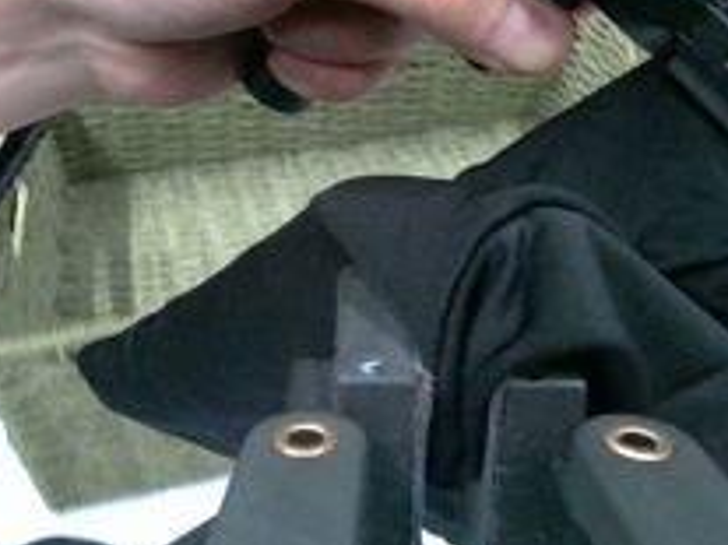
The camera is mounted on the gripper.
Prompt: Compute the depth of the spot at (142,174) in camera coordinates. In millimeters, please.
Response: 536 millimeters.

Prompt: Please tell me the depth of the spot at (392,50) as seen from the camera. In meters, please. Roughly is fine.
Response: It's about 0.19 meters away.

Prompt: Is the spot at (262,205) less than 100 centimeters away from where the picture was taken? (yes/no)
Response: Yes.

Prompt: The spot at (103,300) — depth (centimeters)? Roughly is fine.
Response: 45 centimeters.

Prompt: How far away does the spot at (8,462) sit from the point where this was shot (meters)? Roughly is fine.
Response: I'd estimate 0.38 meters.

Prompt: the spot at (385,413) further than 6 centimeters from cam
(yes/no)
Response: Yes.

